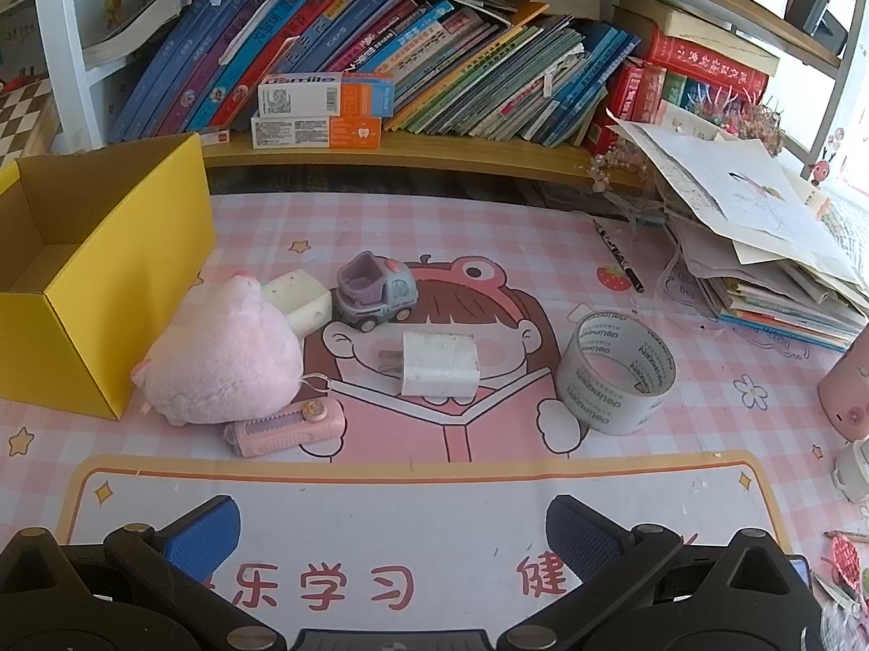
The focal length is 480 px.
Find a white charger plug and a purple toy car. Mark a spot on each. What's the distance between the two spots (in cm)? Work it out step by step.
White charger plug: pixel (439, 364), depth ≈ 30.8 cm
Purple toy car: pixel (378, 291), depth ≈ 33.8 cm
Difference in the image plane ≈ 6.8 cm
Depth difference = 33.8 − 30.8 = 3.0 cm
Straight-line distance = √(difference in the image plane² + depth difference²) = √(6.8² + 3.0²) = 7.4 cm
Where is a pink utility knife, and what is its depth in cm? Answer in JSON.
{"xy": [286, 435], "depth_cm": 28.4}
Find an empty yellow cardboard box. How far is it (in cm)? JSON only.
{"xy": [87, 319], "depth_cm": 24.4}
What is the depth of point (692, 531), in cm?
26.4
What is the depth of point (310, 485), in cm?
27.8
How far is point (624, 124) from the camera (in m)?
0.38
